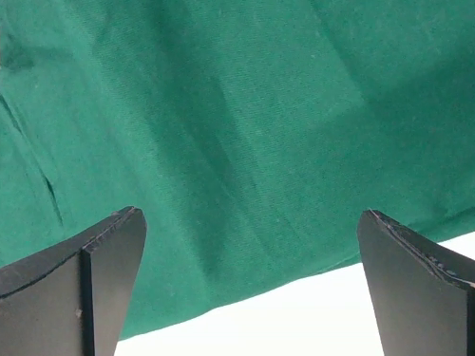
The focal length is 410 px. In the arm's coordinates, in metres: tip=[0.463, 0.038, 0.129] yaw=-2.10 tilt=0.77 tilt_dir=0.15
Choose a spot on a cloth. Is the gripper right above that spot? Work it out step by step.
Cloth: at (259, 86)
Spot straight below the gripper: (337, 157)
Error right in the image ~ -0.049 m
Error up in the image ~ 0.034 m
Image right, in the arm's axes = (cos(yaw), sin(yaw)) = (cos(-2.10), sin(-2.10)) = (-0.505, -0.863)
Image up, in the arm's axes = (-sin(yaw), cos(yaw)) = (0.863, -0.505)
Move = error right * image right + error up * image up = -0.049 * (-0.505, -0.863) + 0.034 * (0.863, -0.505) = (0.054, 0.025) m
Goal = tip + move = (0.463, 0.038) + (0.054, 0.025) = (0.517, 0.063) m
Length of the move = sqrt(0.054**2 + 0.025**2) = 0.060 m
Lined up (within 0.02 m)? 0.060 >= 0.02, so no
